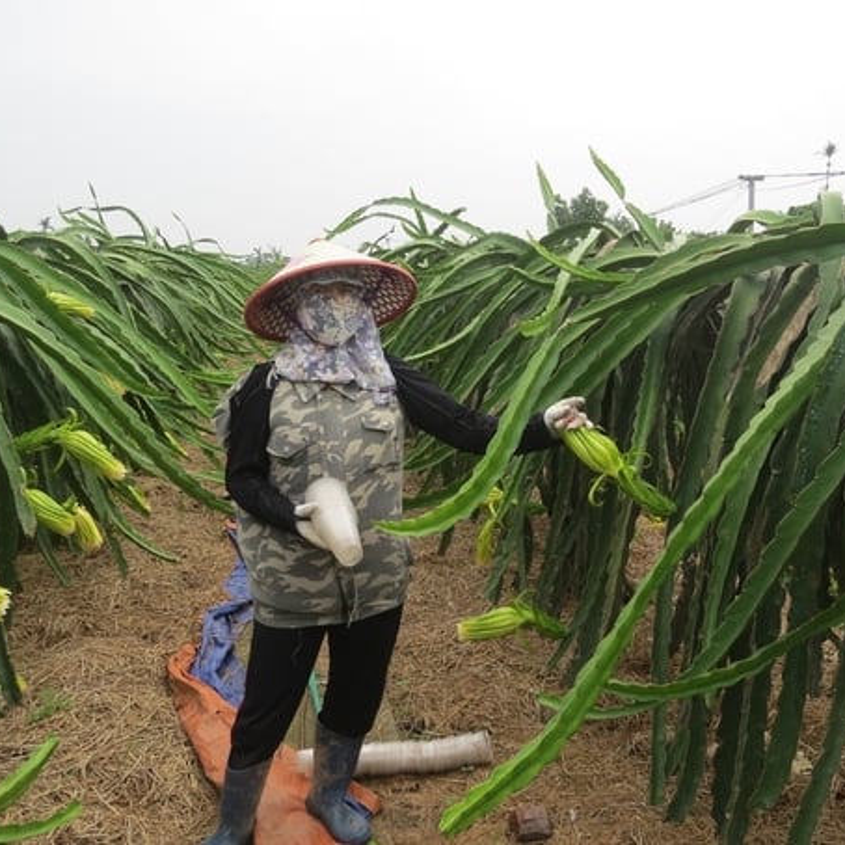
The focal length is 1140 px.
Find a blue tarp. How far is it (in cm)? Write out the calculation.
Pixel: (226, 635)
Edges: (218, 693), (235, 533)
Size in the image = √((235 − 218)² + (693 − 533)²) = 161 px
Actual size ≈ 53.7 cm
Depth = focal length × actual size / size in the image = 1140 × 53.7 / 161 = 380.2 cm
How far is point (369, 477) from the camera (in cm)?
271.2
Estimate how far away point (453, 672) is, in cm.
390.0
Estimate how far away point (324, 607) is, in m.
2.765
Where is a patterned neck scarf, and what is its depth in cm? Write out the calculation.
Pixel: (334, 341)
Edges: (293, 306), (389, 391)
Size in the image = √((389 − 293)² + (391 − 306)²) = 128 px
Actual size ≈ 30.5 cm
Depth = focal length × actual size / size in the image = 1140 × 30.5 / 128 = 271.6 cm
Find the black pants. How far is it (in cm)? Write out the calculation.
Pixel: (291, 682)
Edges: (233, 728), (402, 616)
Size in the image = √((402 − 233)² + (728 − 616)²) = 203 px
Actual size ≈ 51.0 cm
Depth = focal length × actual size / size in the image = 1140 × 51.0 / 203 = 286.4 cm
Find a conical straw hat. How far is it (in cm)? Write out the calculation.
Pixel: (317, 261)
Edges: (246, 302), (410, 274)
Size in the image = √((410 − 246)² + (302 − 274)²) = 166 px
Actual size ≈ 40.7 cm
Depth = focal length × actual size / size in the image = 1140 × 40.7 / 166 = 279.5 cm
